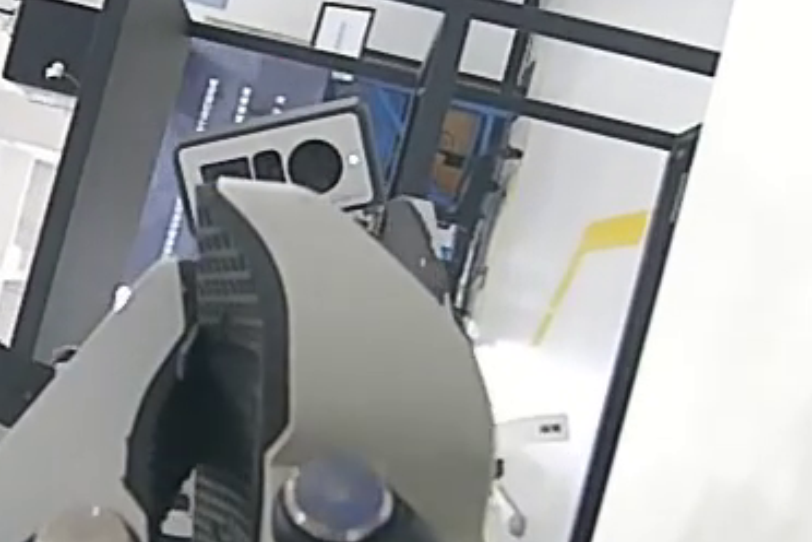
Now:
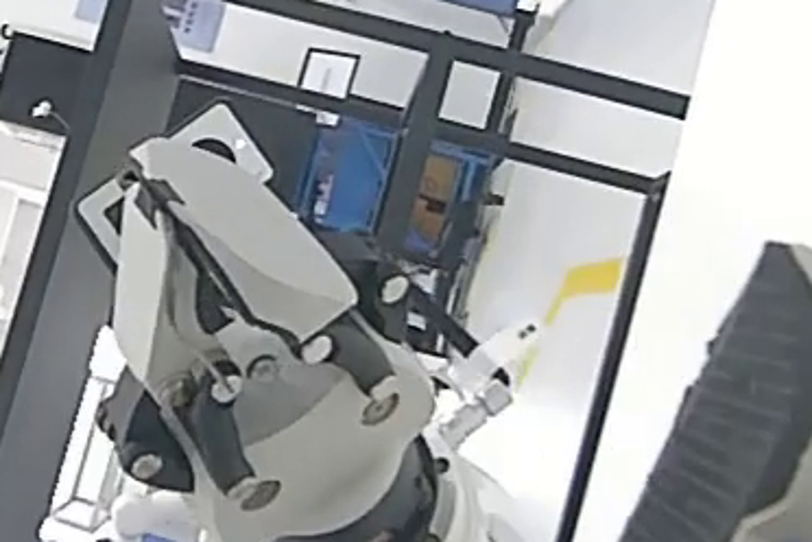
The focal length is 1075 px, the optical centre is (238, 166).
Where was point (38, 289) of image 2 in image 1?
[53, 249]
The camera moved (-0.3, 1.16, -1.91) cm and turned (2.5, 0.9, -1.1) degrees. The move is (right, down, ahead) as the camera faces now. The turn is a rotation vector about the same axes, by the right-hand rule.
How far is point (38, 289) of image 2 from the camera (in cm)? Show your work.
Same point in image 1: (53, 249)
Lens distortion: small
With the camera's turn undone = (53, 249) rotated by (-2.5, -0.9, 1.1) degrees = (33, 293)
Disparity in x = 33 − 38 = -5 px, too small to triangulate
Depth ≈ 99.5 cm
